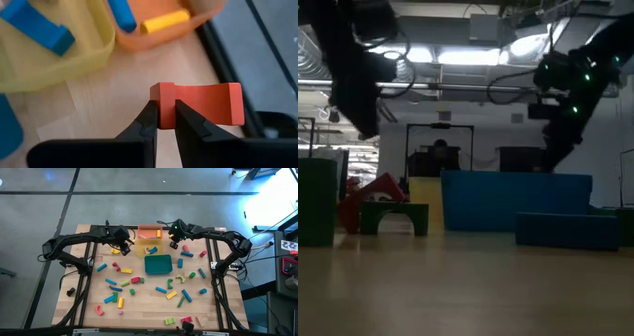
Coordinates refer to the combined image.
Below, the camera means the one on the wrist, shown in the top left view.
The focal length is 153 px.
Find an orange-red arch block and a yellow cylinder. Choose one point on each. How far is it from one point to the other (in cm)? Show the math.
Orange-red arch block: pixel (204, 105), depth ≈ 11.0 cm
Yellow cylinder: pixel (165, 21), depth ≈ 18.7 cm
Gap in the image plane ≈ 9.5 cm
Depth gap = 18.7 - 11.0 = 7.7 cm
Straight-line distance = sqrt(gap in the image plane^2 + depth gap^2) = sqrt(9.5^2 + 7.7^2) = 12.2 cm
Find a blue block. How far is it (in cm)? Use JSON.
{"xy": [122, 13], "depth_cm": 18.0}
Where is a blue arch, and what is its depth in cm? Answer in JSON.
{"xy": [38, 28], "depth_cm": 16.3}
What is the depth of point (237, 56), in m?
1.223
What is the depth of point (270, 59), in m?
1.285
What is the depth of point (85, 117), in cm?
18.3
